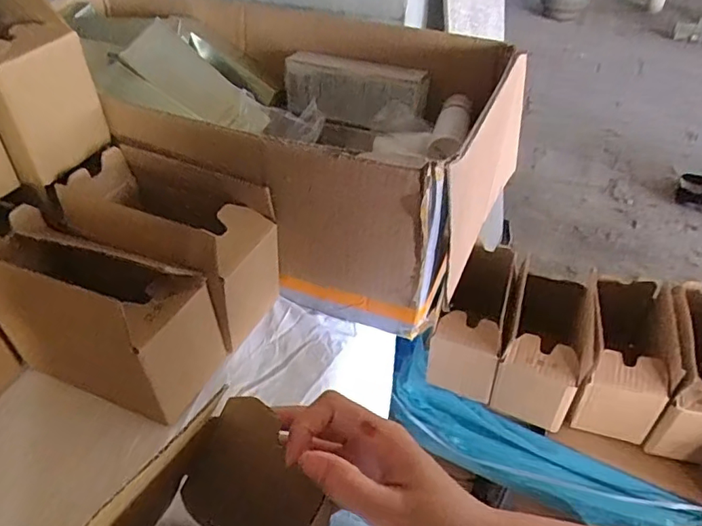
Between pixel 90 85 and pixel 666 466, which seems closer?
pixel 90 85

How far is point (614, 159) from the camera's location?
2277mm

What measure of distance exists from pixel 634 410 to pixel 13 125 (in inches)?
30.44

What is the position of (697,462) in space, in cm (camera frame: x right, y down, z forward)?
(46.0, 26.6, 73.5)

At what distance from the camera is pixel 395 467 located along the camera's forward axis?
0.29m

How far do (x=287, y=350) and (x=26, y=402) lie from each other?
25.8 cm

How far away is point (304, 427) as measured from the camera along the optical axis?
0.945 ft

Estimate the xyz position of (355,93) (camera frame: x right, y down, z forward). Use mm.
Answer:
(5, -234, 729)

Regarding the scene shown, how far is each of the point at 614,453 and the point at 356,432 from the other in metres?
0.61

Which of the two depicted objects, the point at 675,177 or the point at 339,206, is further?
the point at 675,177

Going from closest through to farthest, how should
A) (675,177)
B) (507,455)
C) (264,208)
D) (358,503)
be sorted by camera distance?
(358,503), (264,208), (507,455), (675,177)

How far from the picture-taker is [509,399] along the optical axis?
761 mm

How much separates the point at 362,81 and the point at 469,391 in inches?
18.50

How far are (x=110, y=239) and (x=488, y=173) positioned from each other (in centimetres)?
47.1

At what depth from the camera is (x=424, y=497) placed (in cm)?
27.9

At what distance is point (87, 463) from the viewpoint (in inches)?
17.88

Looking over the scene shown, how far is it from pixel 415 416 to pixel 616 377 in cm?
30.5

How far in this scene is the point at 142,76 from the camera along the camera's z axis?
0.65 m

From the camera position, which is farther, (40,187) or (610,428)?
(610,428)

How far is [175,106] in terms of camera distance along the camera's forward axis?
0.66 metres

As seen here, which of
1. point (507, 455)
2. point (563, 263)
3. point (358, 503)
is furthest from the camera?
point (563, 263)

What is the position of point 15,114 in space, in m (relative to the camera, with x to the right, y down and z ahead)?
(-0.285, -0.126, 0.430)

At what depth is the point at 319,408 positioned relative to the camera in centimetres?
29.4
